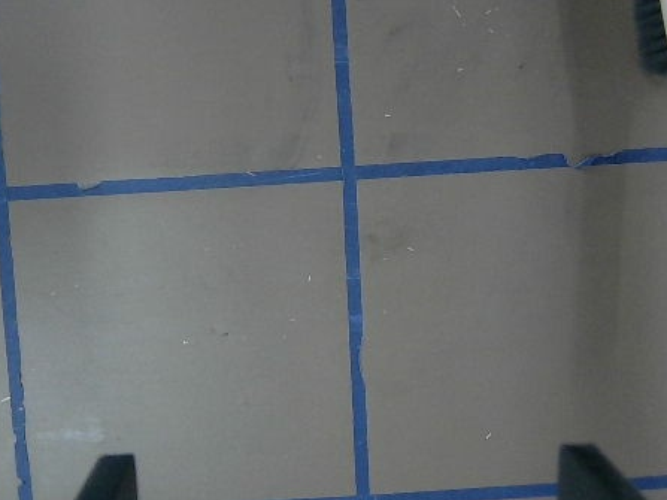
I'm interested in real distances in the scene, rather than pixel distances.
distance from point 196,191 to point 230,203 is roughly 25 millimeters
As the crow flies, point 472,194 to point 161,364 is 250 millimeters.
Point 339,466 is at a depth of 510 millimeters.
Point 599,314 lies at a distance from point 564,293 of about 29 millimeters.
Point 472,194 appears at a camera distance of 491 millimeters.
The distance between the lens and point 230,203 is 481 millimeters.
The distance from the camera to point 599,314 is 509 millimeters.
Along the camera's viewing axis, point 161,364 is 492 millimeters out.
